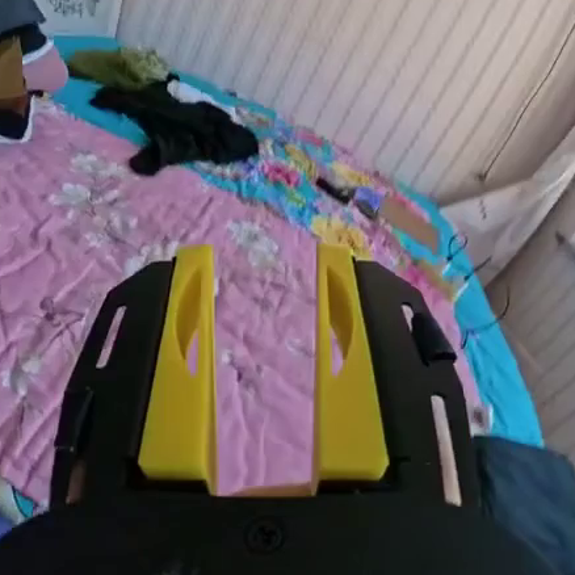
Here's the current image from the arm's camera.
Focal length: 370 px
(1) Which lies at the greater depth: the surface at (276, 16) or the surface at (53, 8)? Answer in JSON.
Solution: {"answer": "surface at (276, 16)"}
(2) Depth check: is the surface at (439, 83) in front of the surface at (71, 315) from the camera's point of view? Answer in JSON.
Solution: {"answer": false}
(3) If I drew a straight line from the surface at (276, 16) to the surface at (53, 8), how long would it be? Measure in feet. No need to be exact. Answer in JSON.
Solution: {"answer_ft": 4}
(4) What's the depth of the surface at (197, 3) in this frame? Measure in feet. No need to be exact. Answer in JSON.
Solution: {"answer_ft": 5}
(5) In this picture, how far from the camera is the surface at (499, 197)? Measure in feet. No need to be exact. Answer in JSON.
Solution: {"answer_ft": 6}
